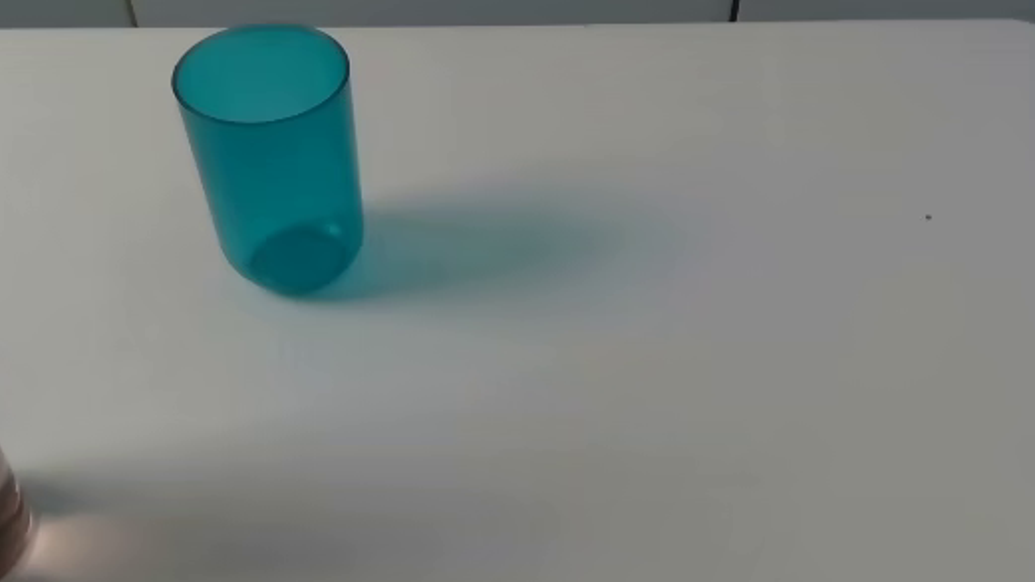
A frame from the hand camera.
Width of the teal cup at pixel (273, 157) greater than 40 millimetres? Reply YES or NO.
YES

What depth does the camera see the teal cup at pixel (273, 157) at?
Approx. 47.3 centimetres

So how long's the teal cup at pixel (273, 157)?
Approx. 11.3 centimetres

